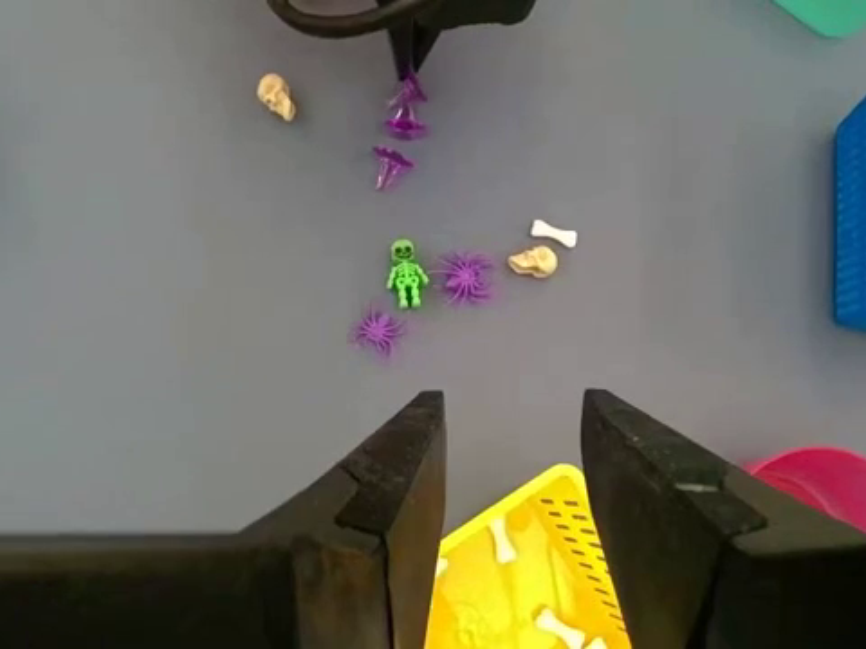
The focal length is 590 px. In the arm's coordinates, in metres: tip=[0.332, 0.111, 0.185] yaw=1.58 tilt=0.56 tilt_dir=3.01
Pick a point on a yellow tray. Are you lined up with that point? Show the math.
Yellow tray: pixel (515, 539)
Spot straight below the gripper: (451, 433)
Error right in the picture ≈ 0.032 m
Error up in the picture ≈ -0.051 m
Picture right, in the arm's axes = (cos(yaw), sin(yaw)) = (cos(1.58), sin(1.58)) = (-0.009, 1.000)
Picture up, in the arm's axes = (-sin(yaw), cos(yaw)) = (-1.000, -0.009)
Move = error right × picture right + error up × picture up = 0.032 × (-0.009, 1.000) + (-0.051) × (-1.000, -0.009) = (0.051, 0.032) m
Goal = tip + move = (0.332, 0.111) + (0.051, 0.032) = (0.383, 0.143) m
Length of the move = √(0.051² + 0.032²) = 0.060 m
Lined up (within 0.02 m)? 0.060 ≥ 0.02, so no
